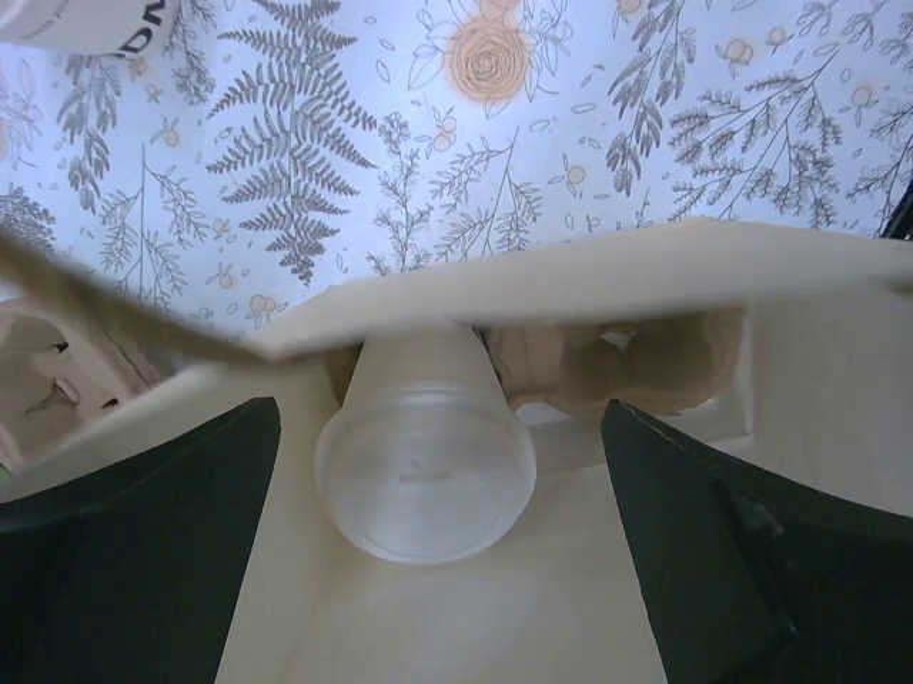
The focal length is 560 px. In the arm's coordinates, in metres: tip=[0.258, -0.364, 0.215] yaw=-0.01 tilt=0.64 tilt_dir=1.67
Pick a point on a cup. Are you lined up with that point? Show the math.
Cup: at (87, 27)
Going straight down, the gripper lands at: (469, 300)
Offset right in the image ≈ -0.173 m
Offset up in the image ≈ 0.133 m
Image right, in the arm's axes = (cos(yaw), sin(yaw)) = (cos(-0.01), sin(-0.01)) = (1.000, -0.010)
Image up, in the arm's axes = (-sin(yaw), cos(yaw)) = (0.010, 1.000)
Move = offset right × image right + offset up × image up = -0.173 × (1.000, -0.010) + 0.133 × (0.010, 1.000) = (-0.172, 0.135) m
Target = tip + move = (0.258, -0.364) + (-0.172, 0.135) = (0.086, -0.229) m
Distance to move = √((-0.172)² + 0.135²) = 0.219 m
Lined up (within 0.02 m)? 0.219 ≥ 0.02, so no
